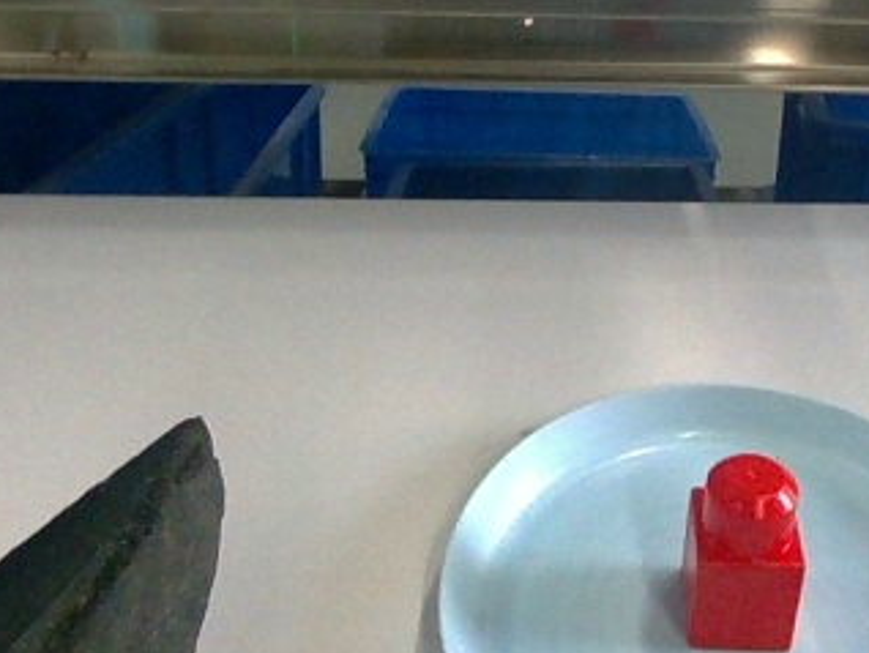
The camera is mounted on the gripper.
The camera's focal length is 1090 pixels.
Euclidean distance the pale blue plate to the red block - 6.4 cm
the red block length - 5.9 cm
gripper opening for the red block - 3.4 cm
